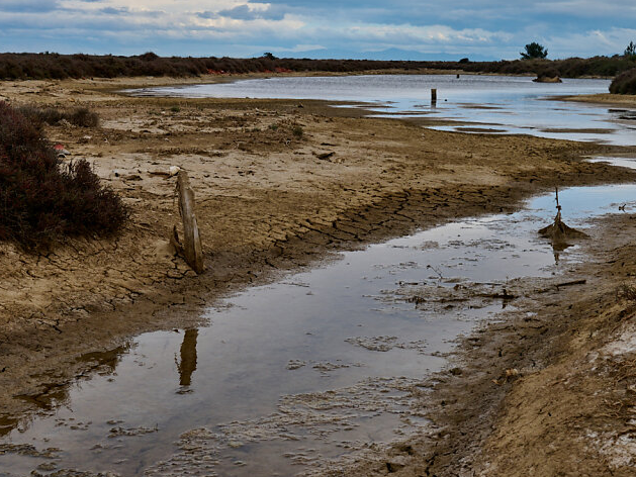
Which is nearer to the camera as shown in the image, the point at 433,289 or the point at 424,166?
the point at 433,289

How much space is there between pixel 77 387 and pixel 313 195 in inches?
311

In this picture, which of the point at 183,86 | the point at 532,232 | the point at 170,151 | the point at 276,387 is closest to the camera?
the point at 276,387

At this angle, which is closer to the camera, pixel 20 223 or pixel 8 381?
pixel 8 381

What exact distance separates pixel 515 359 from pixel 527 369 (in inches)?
17.5

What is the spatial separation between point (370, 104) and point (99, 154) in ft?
87.2

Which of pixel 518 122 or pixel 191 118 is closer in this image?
pixel 191 118

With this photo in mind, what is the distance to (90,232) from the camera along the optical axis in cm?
990

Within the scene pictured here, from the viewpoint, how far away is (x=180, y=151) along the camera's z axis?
52.4ft

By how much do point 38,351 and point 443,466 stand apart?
4.40 m

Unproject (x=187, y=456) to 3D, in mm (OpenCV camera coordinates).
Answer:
(-951, 1594, 5401)

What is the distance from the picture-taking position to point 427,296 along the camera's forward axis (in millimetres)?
9292

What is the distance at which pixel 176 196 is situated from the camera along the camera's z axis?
41.3 feet

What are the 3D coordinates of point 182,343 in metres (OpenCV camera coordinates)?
(-1.44, 1.12, 7.96)

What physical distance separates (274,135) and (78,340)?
37.2 feet

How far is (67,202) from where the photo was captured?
979 cm

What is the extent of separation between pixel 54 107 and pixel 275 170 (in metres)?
10.1

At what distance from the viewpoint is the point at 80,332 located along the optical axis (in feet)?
26.3

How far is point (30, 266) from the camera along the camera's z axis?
8.77 metres

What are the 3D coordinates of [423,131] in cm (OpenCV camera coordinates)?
(344, -347, 2409)

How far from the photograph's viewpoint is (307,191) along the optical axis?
46.7 ft

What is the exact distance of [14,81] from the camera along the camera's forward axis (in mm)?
45189

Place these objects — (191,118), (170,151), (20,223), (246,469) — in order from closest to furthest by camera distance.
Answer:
(246,469) → (20,223) → (170,151) → (191,118)
